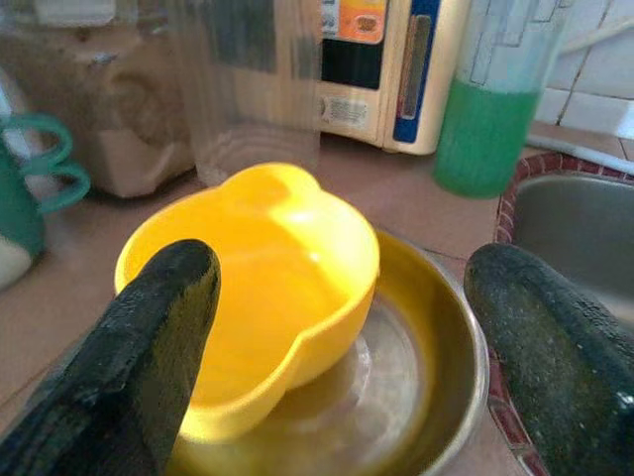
Which object lies further away from the lens, the point at (178, 181) or the point at (110, 63)? Use a full sentence.
Answer: Depth comparison of the point at (178, 181) and the point at (110, 63): the farther is the point at (178, 181).
Is the point at (363, 376) or is the point at (567, 228) the farther one from the camera? Use a full sentence.
Answer: Out of the point at (363, 376) and the point at (567, 228), the one further from the camera is the point at (567, 228).
What is the distance between the camera and the shallow metal plate at (426, 377)? Use a full sentence.
Answer: The picture puts the shallow metal plate at (426, 377) at a depth of 18.5 cm.
Depth reading at the point at (594, 113)? Use a full sentence.
Answer: The camera is separated from the point at (594, 113) by 40.1 cm.
